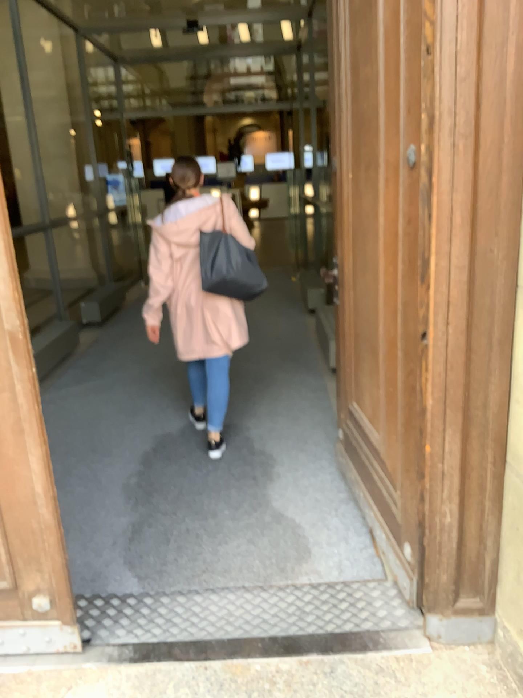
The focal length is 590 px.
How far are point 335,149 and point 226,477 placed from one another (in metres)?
1.69

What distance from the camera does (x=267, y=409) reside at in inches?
153

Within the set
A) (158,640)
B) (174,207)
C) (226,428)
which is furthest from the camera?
(226,428)

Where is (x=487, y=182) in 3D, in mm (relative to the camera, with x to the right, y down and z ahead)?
(564, -411, 1469)

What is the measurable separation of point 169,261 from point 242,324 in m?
0.50

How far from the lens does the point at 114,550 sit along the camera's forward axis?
2.48 meters

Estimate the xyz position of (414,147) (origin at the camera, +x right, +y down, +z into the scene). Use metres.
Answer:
(0.41, -0.55, 1.60)

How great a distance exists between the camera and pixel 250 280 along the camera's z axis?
2.88 metres

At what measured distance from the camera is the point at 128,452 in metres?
3.38

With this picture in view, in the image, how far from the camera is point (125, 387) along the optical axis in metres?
4.45

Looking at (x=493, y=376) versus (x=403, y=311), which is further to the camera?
(x=403, y=311)

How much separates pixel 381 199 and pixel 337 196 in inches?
25.0

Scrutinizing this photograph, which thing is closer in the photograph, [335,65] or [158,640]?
[158,640]

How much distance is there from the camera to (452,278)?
153 centimetres

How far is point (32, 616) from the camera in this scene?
1861 millimetres

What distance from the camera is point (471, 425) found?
65.6 inches

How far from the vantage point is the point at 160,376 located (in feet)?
15.2

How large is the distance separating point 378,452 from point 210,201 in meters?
1.57

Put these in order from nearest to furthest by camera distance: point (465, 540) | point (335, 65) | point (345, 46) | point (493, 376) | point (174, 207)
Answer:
point (493, 376) → point (465, 540) → point (345, 46) → point (335, 65) → point (174, 207)

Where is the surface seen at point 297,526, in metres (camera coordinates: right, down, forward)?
(0.15, 0.79, 2.59)

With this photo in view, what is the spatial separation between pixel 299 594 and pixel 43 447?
109 cm

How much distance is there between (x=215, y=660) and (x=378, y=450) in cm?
91

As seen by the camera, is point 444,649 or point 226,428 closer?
point 444,649
